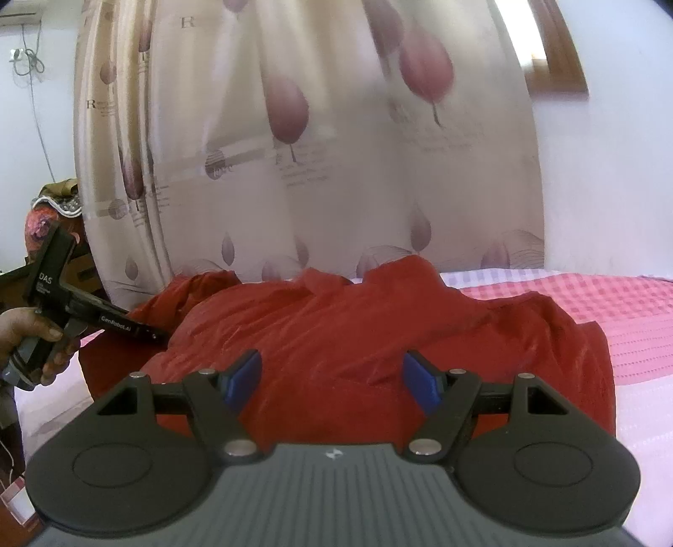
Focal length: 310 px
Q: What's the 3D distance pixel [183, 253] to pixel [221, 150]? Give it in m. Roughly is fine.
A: 0.31 m.
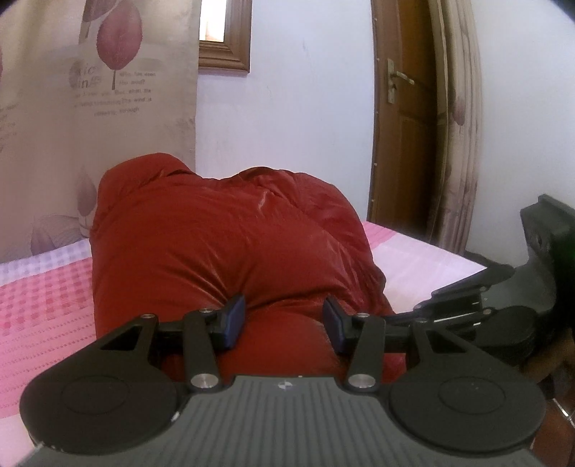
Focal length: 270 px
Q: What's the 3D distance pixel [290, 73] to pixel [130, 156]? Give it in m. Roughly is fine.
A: 0.43 m.
